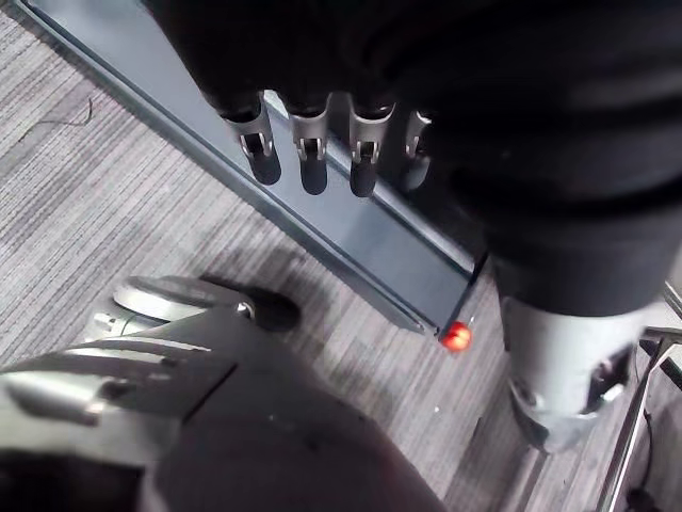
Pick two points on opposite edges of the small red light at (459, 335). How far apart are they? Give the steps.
Physical size ≈ 6.1 cm
Endpoints: (449, 350), (467, 326)
Apparent size = sqrt((467 - 449)^2 + (350 - 326)^2) = 30 px
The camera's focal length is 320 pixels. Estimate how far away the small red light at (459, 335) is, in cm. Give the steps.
Depth = focal length * physical size / apparent size = 320 * 6.1 / 30 = 65.1 cm
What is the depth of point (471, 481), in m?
0.701
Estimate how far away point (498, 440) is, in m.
0.733
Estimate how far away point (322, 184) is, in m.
0.176
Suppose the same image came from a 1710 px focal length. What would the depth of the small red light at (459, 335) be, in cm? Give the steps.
Depth = focal length * physical size / apparent size = 1710 * 6.1 / 30 = 347.7 cm
